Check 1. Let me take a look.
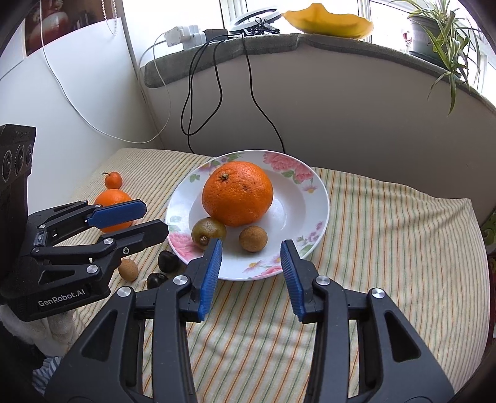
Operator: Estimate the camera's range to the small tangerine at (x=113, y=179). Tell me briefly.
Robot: The small tangerine at (x=113, y=179) lies at roughly 11.5 in from the camera.
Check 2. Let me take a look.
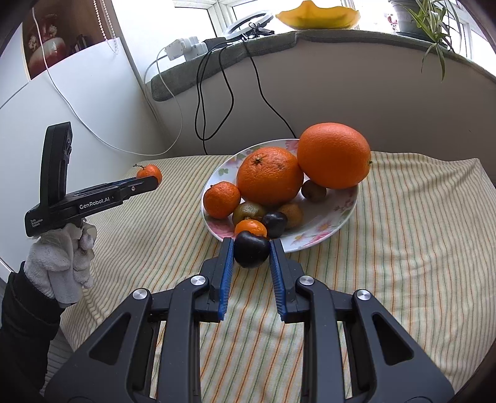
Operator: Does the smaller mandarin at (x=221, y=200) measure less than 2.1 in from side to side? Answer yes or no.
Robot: Yes.
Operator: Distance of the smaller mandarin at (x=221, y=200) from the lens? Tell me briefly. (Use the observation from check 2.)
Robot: The smaller mandarin at (x=221, y=200) lies at roughly 7.2 in from the camera.
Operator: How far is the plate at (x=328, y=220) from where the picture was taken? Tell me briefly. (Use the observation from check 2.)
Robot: Relative to the camera, the plate at (x=328, y=220) sits at a depth of 6.6 in.
